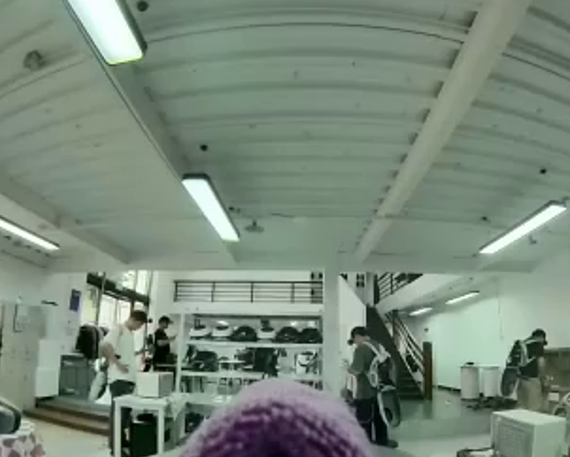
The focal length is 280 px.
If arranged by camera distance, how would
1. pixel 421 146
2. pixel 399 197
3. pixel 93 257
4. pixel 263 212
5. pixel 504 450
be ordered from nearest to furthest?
pixel 504 450 → pixel 421 146 → pixel 399 197 → pixel 263 212 → pixel 93 257

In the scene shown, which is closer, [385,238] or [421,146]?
[421,146]

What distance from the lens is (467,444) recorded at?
2.965 meters

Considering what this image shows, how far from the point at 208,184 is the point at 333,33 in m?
1.361

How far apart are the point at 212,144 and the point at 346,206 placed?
5.668ft

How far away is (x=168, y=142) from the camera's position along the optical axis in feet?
7.284

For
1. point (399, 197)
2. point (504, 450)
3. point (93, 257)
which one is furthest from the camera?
point (93, 257)

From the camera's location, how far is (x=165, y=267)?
15.577ft

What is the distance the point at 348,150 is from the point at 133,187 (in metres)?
2.219

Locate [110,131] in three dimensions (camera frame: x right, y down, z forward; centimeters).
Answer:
(-139.7, -84.9, 215.0)

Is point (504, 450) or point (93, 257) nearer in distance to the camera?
point (504, 450)

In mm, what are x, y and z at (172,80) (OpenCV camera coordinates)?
(-719, -1002, 1798)

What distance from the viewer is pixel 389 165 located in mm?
2653

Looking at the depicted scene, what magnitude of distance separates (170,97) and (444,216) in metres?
3.243

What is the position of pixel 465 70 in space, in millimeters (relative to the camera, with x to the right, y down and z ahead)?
(1037, -969, 1506)

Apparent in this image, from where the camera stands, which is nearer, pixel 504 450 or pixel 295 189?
pixel 504 450

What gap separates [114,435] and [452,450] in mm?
4412

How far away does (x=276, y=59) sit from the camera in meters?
1.715

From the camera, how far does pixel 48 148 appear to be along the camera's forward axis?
218.8 cm

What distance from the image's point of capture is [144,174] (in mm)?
2740

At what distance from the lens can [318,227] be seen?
3.955m

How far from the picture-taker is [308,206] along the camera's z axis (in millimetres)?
3415

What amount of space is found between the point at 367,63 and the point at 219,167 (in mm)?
1552
